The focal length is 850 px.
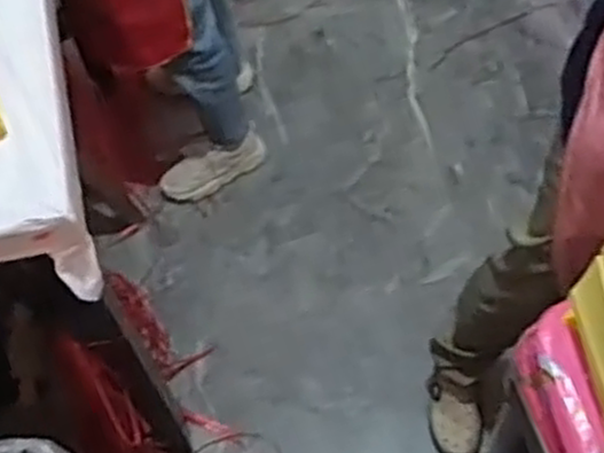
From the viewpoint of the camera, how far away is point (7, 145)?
2.990 feet

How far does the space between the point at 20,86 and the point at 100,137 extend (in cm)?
82.6

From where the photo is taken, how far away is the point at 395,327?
5.404 ft

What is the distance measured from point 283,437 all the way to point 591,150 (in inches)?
32.16

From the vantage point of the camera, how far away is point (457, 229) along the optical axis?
1.687m

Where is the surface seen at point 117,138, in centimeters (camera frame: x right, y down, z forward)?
(-38.0, -18.0, 178.3)

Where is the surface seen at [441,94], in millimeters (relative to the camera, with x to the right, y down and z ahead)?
(313, -290, 1908)

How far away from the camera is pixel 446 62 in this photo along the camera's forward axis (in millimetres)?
1960

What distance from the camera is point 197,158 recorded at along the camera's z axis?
174.8cm

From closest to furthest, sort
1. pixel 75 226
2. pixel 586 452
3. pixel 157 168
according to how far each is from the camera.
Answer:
pixel 586 452 → pixel 75 226 → pixel 157 168

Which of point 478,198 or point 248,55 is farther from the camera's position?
point 248,55

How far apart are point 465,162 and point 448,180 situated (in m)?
0.072

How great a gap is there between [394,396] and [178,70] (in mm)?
737

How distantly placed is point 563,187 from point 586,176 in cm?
3.5

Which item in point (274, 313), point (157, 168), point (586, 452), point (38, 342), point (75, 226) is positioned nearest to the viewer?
point (586, 452)

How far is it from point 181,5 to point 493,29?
0.825 m

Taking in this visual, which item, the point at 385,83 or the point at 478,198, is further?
the point at 385,83

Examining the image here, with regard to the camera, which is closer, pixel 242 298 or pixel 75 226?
pixel 75 226

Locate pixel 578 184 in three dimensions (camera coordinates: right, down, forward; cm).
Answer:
(33.2, -5.0, 101.8)

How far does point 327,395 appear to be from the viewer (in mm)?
1597

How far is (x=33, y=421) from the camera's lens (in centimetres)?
130.9

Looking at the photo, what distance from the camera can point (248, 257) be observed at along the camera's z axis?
1719 millimetres

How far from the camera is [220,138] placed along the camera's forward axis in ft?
5.743
